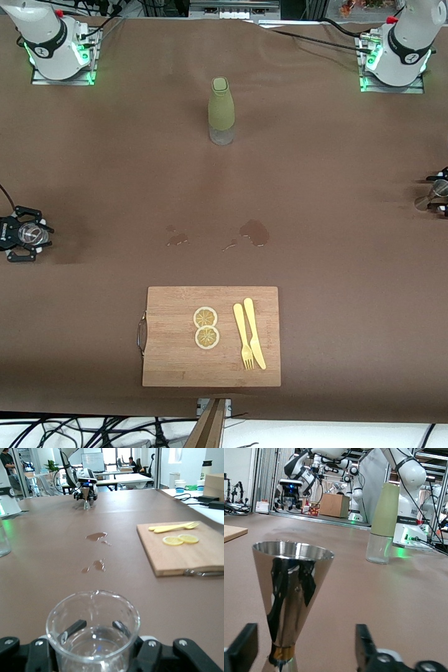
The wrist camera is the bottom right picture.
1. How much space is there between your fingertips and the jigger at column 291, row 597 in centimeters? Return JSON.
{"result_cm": 6.4}
